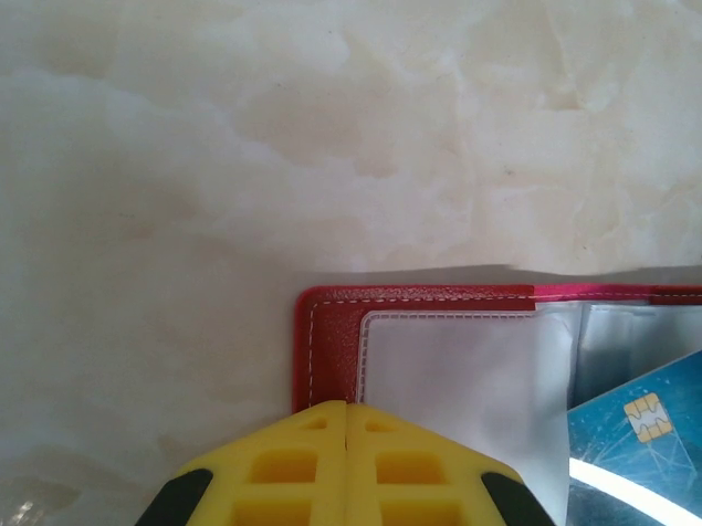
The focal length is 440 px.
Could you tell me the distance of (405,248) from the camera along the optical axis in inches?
3.93

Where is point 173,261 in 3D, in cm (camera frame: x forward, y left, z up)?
(8.3, 3.4, 0.0)

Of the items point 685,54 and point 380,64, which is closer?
point 380,64

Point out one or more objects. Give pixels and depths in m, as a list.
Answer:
- blue chip credit card [649, 431]: 0.108 m

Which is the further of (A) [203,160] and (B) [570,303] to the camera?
(B) [570,303]

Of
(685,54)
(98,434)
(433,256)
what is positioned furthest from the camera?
(685,54)

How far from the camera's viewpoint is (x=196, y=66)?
0.269 feet

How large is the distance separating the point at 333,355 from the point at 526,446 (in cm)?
5.8

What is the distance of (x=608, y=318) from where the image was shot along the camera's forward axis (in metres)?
0.12

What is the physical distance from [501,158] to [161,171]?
3.04 inches

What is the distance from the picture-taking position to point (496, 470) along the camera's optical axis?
65mm

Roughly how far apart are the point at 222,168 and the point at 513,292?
0.07 metres

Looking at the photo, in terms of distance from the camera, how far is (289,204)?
0.295 feet

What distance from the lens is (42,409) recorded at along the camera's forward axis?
77 millimetres

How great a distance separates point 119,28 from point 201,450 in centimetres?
8.2

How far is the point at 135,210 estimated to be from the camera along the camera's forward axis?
0.08 meters

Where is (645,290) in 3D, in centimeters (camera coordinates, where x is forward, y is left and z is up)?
(12.3, -8.3, -0.8)

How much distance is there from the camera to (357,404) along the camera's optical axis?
0.09 meters
